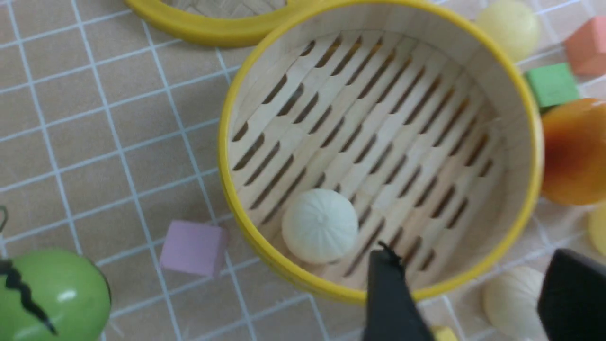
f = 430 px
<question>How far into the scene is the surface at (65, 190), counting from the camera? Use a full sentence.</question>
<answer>By my estimate, the surface at (65, 190) is 317 millimetres from the camera.</answer>
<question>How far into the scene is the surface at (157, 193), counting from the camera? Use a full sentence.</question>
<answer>By my estimate, the surface at (157, 193) is 322 millimetres from the camera.</answer>
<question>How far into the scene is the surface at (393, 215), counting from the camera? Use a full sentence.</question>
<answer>By my estimate, the surface at (393, 215) is 301 millimetres from the camera.</answer>
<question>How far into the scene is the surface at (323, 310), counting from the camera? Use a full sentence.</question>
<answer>By my estimate, the surface at (323, 310) is 312 millimetres from the camera.</answer>
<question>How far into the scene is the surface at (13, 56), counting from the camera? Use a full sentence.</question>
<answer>By my estimate, the surface at (13, 56) is 338 millimetres from the camera.</answer>
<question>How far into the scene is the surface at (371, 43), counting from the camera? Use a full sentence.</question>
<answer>By my estimate, the surface at (371, 43) is 333 millimetres from the camera.</answer>
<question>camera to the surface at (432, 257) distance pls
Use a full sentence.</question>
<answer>Looking through the camera, the surface at (432, 257) is about 296 millimetres away.</answer>
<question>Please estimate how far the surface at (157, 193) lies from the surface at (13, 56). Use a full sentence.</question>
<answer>The surface at (157, 193) and the surface at (13, 56) are 162 millimetres apart.</answer>
